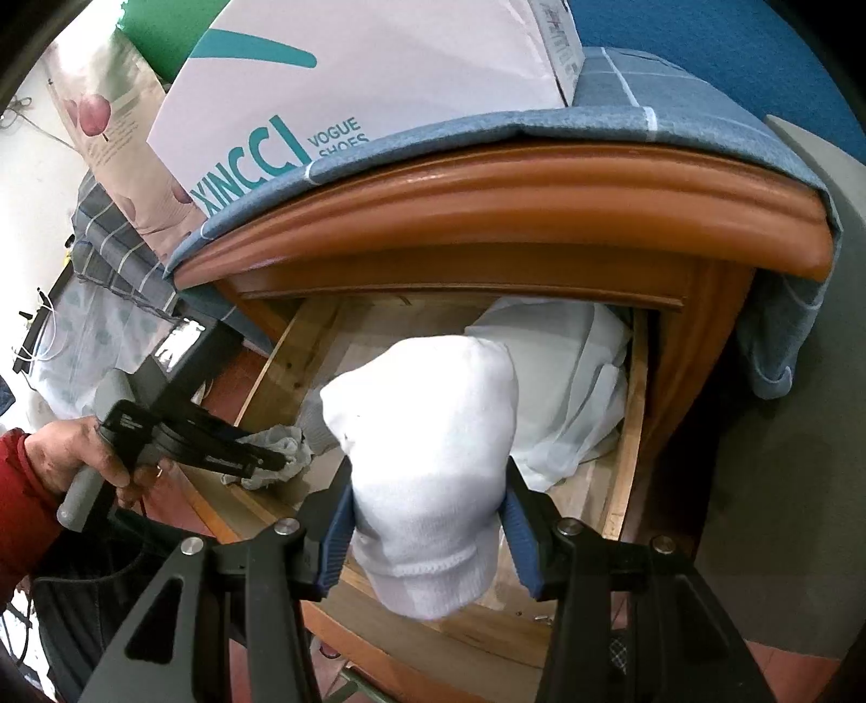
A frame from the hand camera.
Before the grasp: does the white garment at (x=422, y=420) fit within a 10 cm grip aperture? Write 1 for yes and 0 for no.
1
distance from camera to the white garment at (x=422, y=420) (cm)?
9.5
